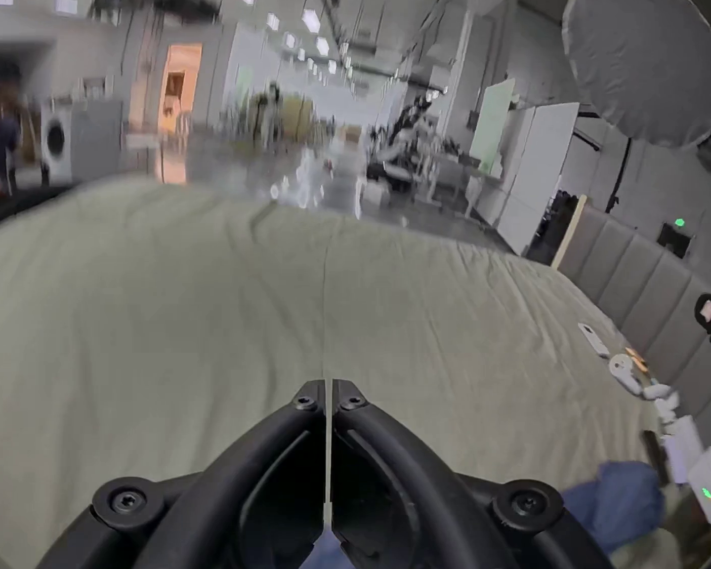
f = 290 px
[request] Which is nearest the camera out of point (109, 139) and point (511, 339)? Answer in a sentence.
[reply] The closer one is point (511, 339).
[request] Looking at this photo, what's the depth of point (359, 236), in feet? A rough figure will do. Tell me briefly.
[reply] Depth: 3 feet.
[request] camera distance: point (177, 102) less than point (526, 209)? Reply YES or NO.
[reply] NO
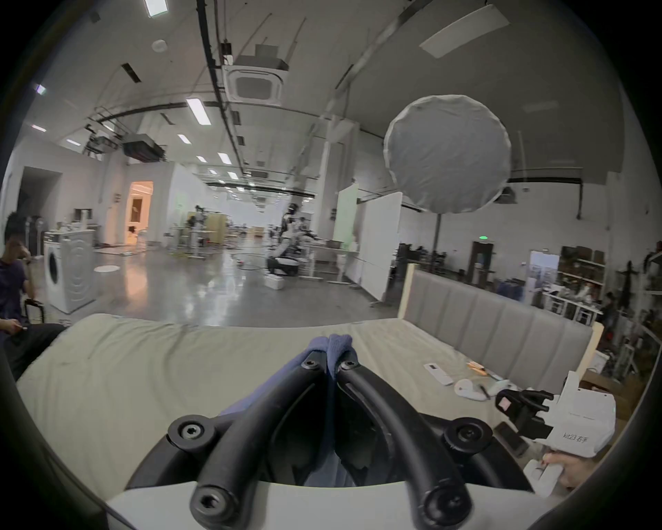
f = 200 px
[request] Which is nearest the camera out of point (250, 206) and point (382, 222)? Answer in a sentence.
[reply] The closer one is point (382, 222).
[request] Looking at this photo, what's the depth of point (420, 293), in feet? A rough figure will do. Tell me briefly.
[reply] Depth: 4 feet.
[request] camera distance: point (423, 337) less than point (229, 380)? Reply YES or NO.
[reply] NO
